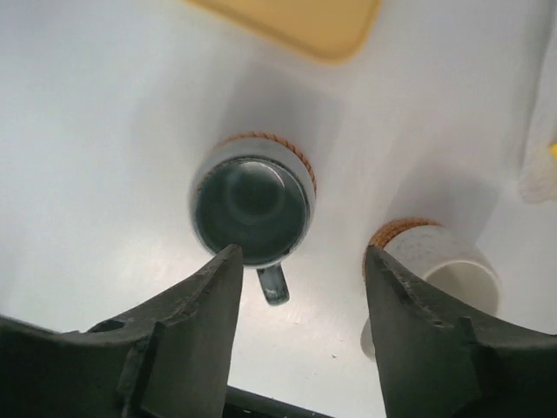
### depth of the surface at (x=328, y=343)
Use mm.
386 millimeters.

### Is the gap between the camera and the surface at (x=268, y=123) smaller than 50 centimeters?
Yep.

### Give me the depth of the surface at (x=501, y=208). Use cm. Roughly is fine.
36 centimeters.

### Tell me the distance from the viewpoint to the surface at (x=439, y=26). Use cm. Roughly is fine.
32 centimeters.

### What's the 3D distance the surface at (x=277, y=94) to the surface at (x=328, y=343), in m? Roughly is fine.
0.25 meters.

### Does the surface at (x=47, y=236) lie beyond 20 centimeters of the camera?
Yep.

